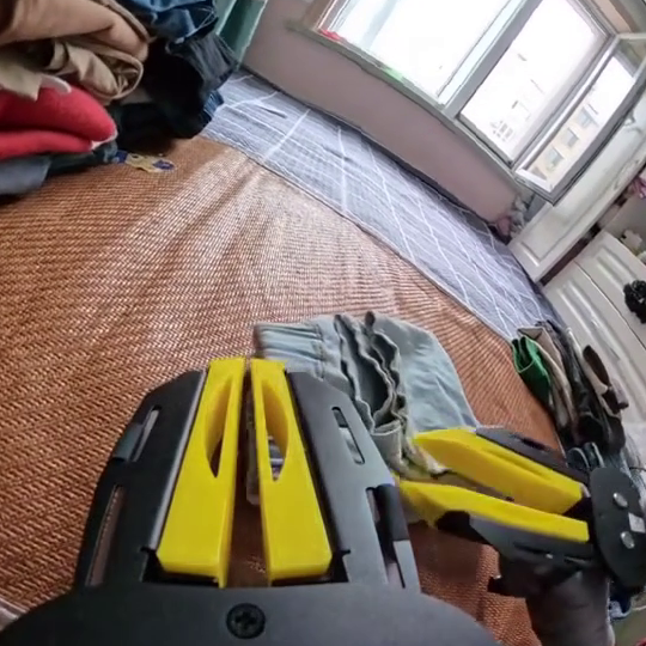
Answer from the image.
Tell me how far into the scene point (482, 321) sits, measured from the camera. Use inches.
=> 95.3 inches
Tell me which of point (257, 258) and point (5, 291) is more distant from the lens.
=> point (257, 258)
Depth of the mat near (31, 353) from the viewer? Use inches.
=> 17.3 inches
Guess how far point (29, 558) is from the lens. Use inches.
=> 10.7 inches
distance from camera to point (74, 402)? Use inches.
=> 17.8 inches
